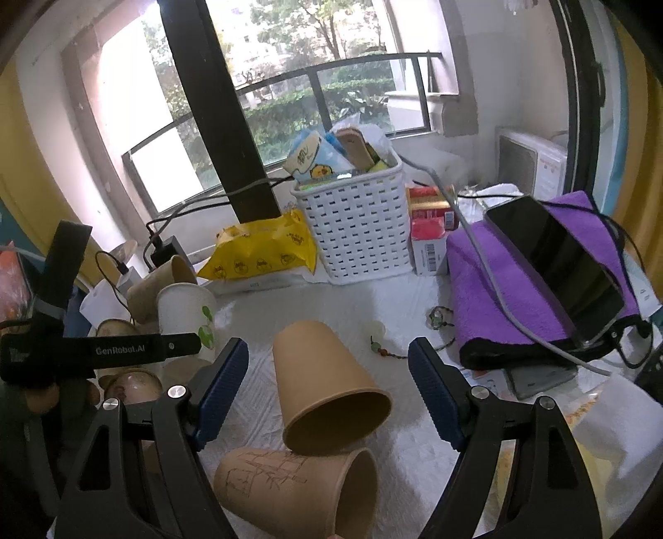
From the camera's point of view, which is nearer: point [425, 331] or point [124, 178]? Tell me briefly.

Looks like point [425, 331].

What distance separates point [322, 208] from the camera (m)? Answer in a sentence.

It's about 0.217 metres away.

Depth reading at point [246, 445] (m)? Tell me briefly.

Approximately 0.164 metres.

